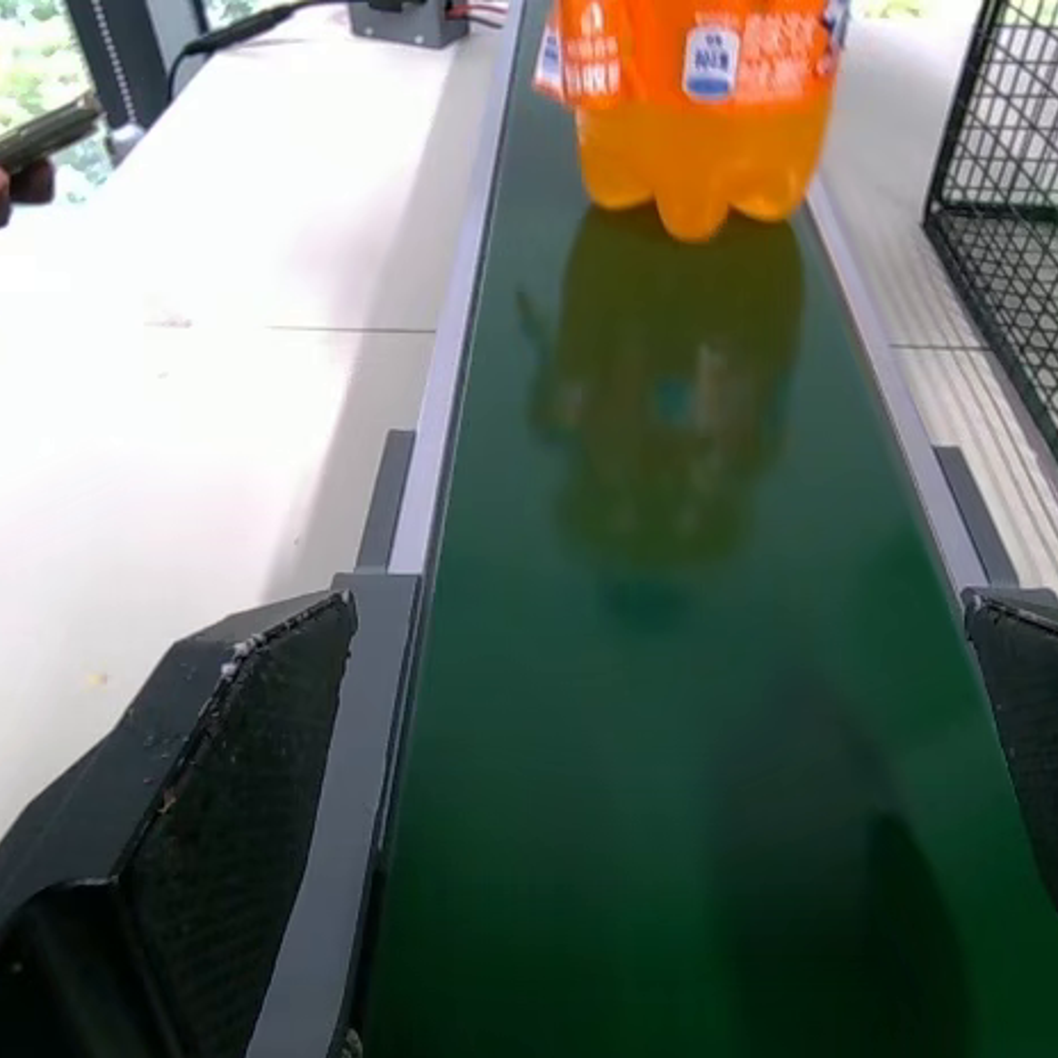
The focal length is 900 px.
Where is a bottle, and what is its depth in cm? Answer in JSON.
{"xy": [696, 106], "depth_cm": 20.7}
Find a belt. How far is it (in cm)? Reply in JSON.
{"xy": [696, 687], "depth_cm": 12.8}
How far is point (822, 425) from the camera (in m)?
0.17
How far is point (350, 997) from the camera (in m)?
0.10
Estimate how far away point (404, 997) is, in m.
0.10
